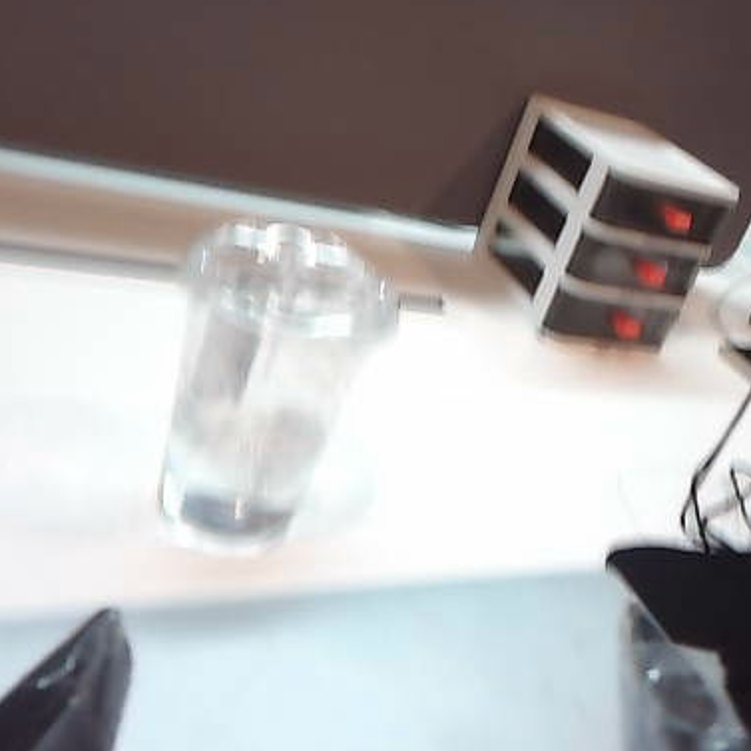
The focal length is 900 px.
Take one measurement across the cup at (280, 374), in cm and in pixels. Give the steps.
Physical size ~ 14.6 cm
Edges: (261, 546), (298, 227)
Size in pixels = sqrt((298 - 261)**2 + (546 - 227)**2) = 321 px
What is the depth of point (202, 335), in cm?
36.6
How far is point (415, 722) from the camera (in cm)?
33.6
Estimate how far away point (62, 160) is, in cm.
71.6
